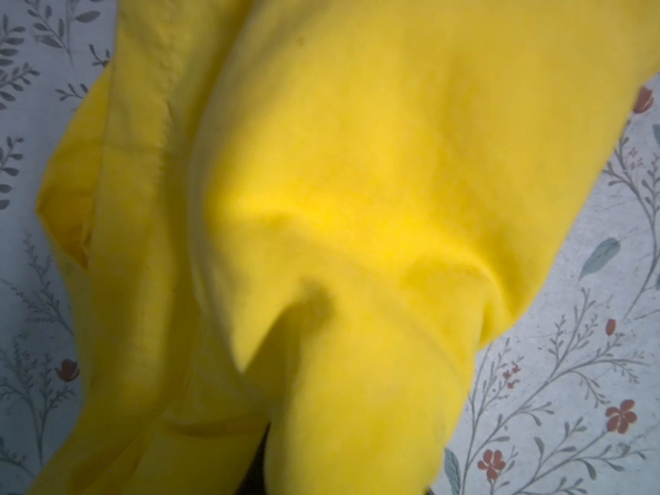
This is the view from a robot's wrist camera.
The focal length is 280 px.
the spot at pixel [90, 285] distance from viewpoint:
0.13 meters.
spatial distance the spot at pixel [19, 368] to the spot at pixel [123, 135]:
0.12 meters.
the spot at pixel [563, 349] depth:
0.15 meters.
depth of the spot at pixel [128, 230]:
0.13 meters.
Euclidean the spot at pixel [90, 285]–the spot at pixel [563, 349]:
0.24 meters.
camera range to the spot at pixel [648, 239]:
0.14 meters.
